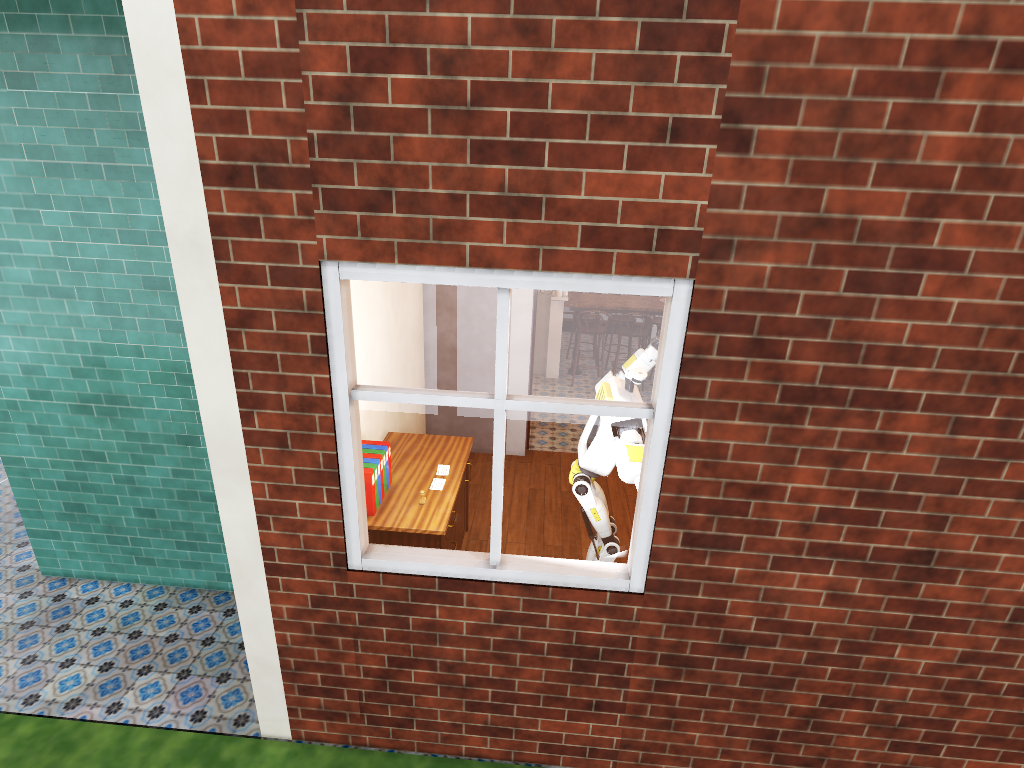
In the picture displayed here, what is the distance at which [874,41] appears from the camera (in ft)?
4.695

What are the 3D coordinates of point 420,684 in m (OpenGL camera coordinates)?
(-0.408, -1.339, -2.416)

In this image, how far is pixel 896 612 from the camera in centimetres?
208.9

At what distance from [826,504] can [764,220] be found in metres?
1.045

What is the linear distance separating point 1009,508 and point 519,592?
1780 millimetres

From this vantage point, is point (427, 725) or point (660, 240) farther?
point (427, 725)

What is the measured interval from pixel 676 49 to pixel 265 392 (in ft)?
5.553

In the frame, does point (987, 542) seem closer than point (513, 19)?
No

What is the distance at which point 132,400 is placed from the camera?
3.030m

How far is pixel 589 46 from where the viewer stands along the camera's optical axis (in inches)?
58.35

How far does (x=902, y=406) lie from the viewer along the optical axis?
1.789 m

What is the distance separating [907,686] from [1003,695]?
0.377m

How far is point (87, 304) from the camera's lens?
2.839 metres

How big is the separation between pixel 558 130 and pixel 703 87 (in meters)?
0.410

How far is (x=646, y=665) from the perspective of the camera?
7.478ft

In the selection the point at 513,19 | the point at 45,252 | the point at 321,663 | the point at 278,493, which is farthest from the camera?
the point at 45,252

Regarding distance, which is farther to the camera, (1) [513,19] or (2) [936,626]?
(2) [936,626]

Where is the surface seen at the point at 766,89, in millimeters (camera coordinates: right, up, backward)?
(699, 809, -1489)

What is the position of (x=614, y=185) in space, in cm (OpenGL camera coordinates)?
(30.4, 58.8, -160.6)

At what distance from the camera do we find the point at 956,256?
1.609 m

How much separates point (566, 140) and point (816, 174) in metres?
0.724

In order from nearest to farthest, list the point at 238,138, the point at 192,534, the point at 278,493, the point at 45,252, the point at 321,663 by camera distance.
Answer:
the point at 238,138 → the point at 278,493 → the point at 321,663 → the point at 45,252 → the point at 192,534

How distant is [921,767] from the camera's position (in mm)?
2379
